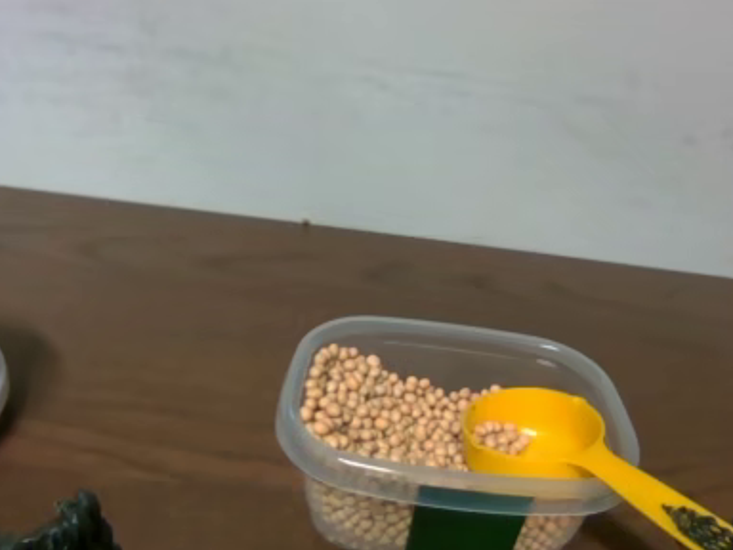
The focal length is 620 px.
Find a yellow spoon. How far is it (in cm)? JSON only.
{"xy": [535, 415], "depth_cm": 31.0}
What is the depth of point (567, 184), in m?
0.59
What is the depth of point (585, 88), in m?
0.54
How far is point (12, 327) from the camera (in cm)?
40.3
